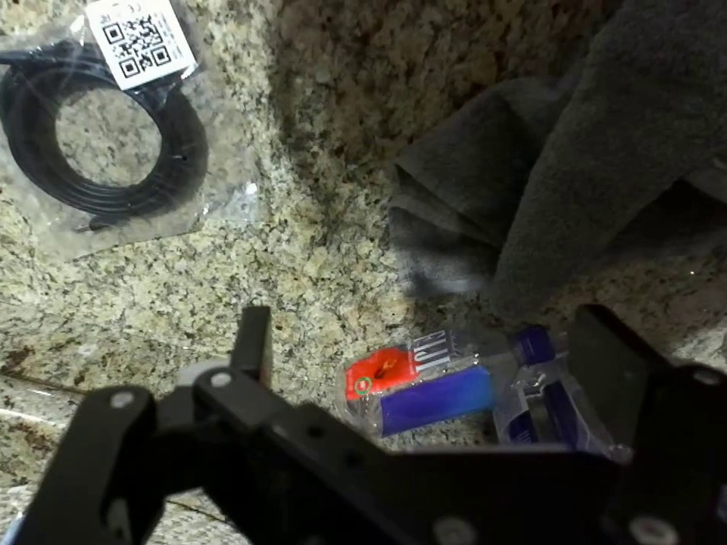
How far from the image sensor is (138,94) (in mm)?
341

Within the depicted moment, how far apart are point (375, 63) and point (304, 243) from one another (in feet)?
0.489

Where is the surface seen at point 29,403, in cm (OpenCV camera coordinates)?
(-25.4, 10.0, 40.5)

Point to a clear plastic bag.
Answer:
(235, 182)

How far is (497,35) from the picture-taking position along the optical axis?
0.351 m

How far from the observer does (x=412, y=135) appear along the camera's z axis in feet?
1.276

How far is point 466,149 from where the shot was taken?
14.43 inches

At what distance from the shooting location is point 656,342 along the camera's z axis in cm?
50.2

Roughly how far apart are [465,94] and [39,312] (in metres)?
0.410

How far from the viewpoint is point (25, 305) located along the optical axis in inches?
19.08

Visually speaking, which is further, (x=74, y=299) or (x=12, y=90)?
(x=74, y=299)

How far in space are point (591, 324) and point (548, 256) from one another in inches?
8.46

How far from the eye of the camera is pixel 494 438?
1.824ft

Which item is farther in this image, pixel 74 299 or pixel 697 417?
pixel 74 299

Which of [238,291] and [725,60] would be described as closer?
[725,60]

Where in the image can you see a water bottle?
(435, 401)

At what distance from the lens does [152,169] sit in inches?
15.24

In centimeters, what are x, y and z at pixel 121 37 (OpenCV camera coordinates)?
(-14.5, -14.1, 32.4)

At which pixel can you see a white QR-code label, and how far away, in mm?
[137,42], 328 mm

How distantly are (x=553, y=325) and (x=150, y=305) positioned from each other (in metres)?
0.353
